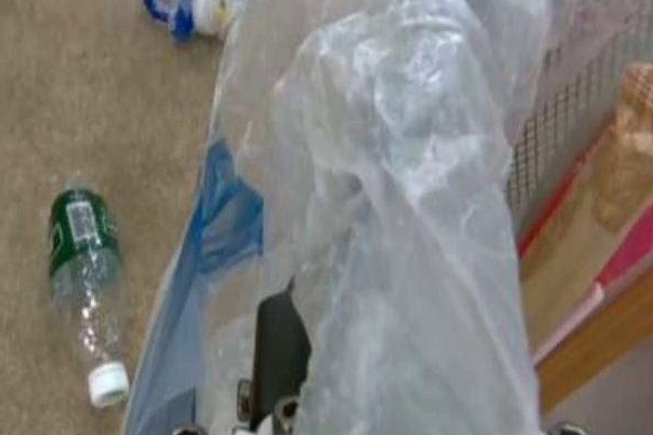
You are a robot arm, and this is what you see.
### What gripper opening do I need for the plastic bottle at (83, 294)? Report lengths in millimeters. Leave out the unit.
55

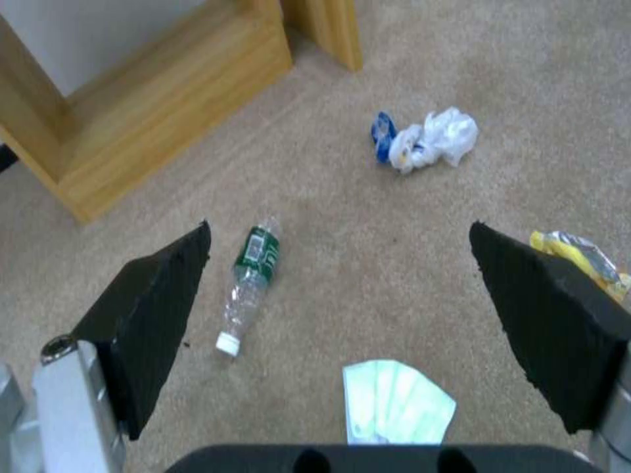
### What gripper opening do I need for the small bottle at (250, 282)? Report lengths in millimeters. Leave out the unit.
44

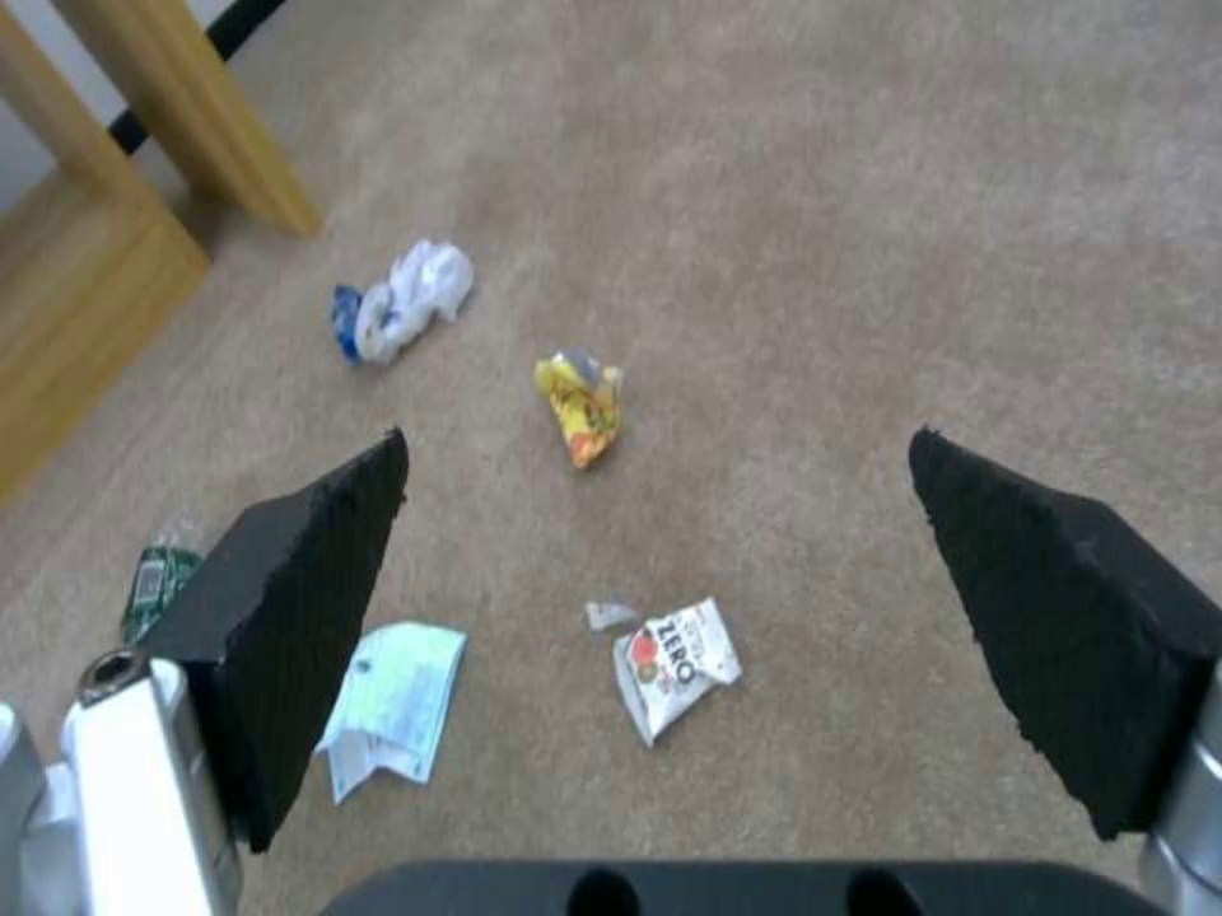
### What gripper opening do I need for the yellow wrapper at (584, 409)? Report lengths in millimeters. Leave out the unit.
60

